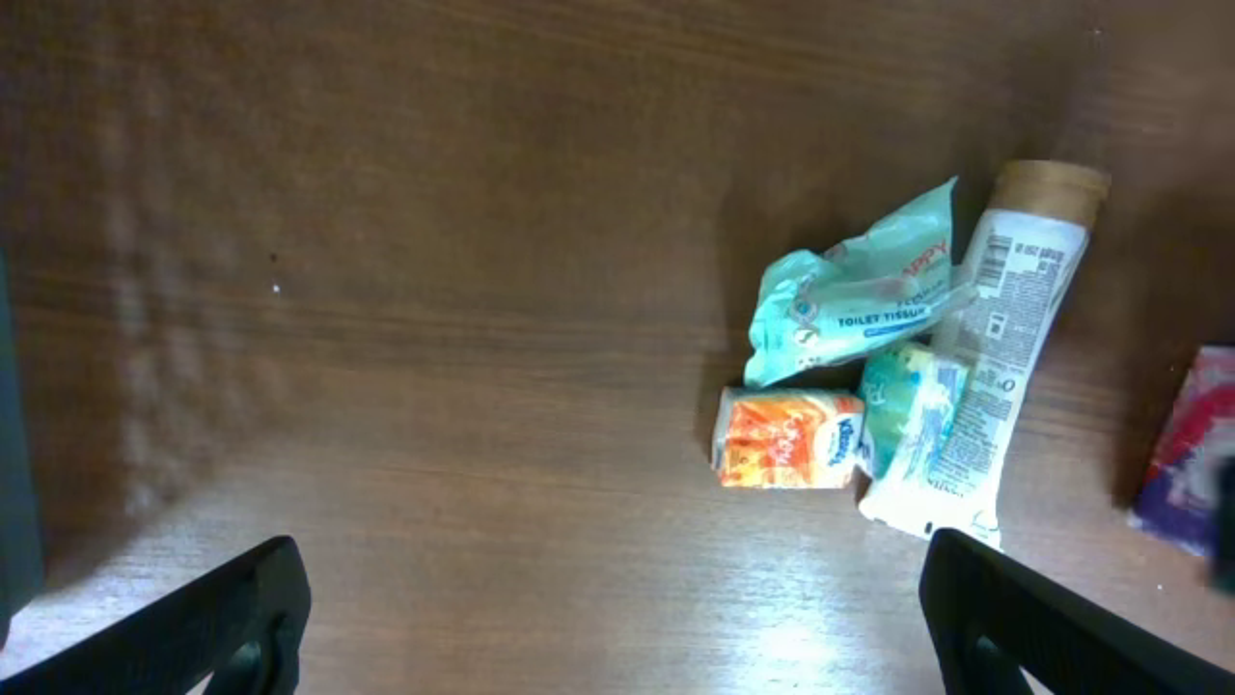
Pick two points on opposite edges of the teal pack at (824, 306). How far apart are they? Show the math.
Physical span ≈ 10.6 cm
Edges: (751, 340), (949, 249)
Apparent span = √((949 - 751)² + (340 - 249)²) = 218 px
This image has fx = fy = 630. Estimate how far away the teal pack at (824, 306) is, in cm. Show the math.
Depth = focal length × physical span / apparent span = 630 × 10.6 / 218 = 30.6 cm
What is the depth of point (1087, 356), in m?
0.375
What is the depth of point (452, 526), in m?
0.355
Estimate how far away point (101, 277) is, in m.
0.300
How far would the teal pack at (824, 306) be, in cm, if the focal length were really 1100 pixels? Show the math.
Depth = focal length × physical span / apparent span = 1100 × 10.6 / 218 = 53.5 cm
